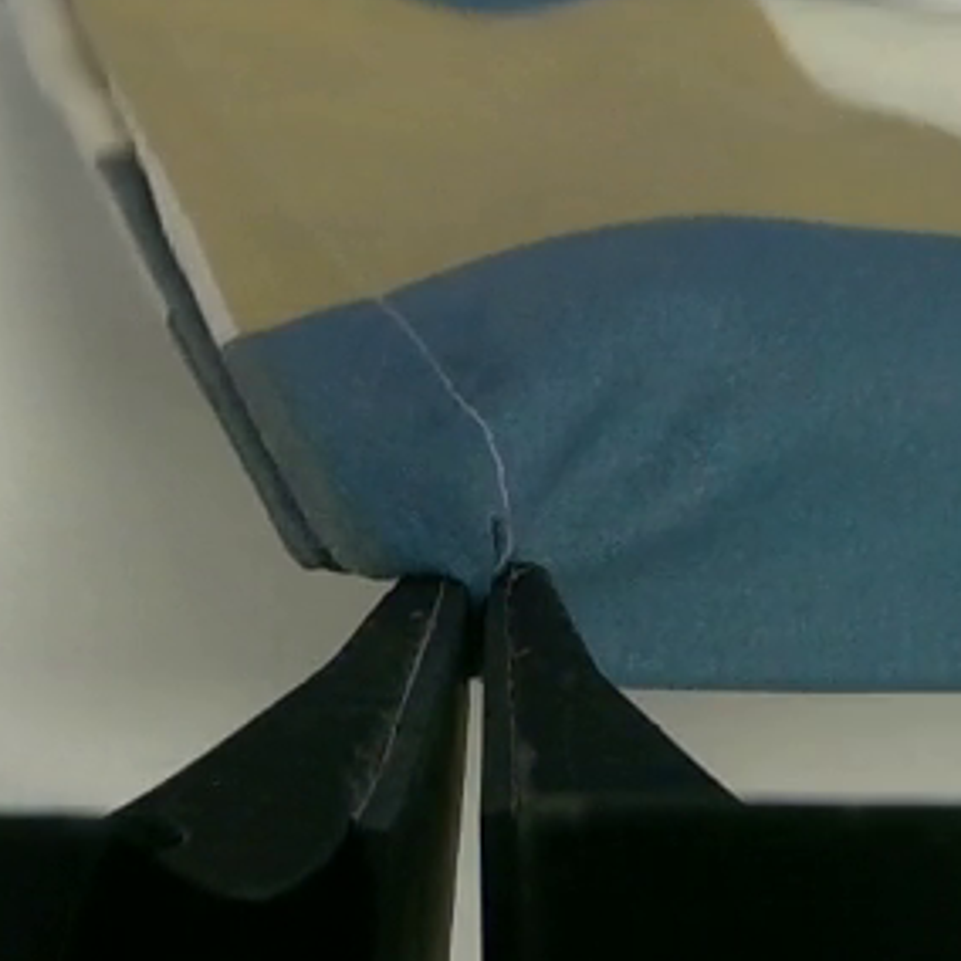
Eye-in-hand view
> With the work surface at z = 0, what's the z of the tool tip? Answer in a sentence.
The tool tip's height over the work surface is 29.5 cm.
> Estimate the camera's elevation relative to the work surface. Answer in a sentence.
The lens's height over the work surface is 43.6 cm.
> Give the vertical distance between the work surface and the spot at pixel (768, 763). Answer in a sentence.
The spot at pixel (768, 763) is 0.0 cm above the work surface.
